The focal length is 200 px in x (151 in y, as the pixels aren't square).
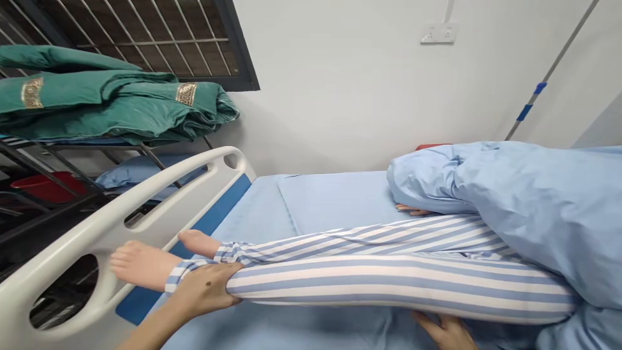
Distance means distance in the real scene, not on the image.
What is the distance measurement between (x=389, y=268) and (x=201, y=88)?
1335mm

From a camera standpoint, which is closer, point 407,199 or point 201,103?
point 407,199

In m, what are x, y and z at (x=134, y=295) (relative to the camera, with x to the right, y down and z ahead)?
(-0.363, 0.337, 0.443)

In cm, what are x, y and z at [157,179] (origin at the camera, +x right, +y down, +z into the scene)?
(-37.6, 2.4, 58.3)

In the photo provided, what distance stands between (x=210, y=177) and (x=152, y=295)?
466mm

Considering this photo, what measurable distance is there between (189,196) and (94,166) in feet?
5.46

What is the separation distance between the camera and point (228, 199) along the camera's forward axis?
2.828 ft

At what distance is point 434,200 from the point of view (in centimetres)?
56.5

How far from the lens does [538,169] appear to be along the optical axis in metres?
0.33

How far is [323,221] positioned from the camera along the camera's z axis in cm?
69.6

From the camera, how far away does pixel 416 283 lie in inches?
9.70

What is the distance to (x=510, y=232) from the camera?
1.007 ft

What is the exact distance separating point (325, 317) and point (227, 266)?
262 mm

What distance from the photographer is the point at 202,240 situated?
532 millimetres

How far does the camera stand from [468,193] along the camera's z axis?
0.42 m

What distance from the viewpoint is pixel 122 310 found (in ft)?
1.41

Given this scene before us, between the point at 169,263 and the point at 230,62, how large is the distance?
1458 millimetres

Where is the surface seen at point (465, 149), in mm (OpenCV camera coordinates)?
(488, -108, 567)

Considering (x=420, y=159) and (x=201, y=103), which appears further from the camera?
(x=201, y=103)

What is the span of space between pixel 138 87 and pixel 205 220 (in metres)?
0.81
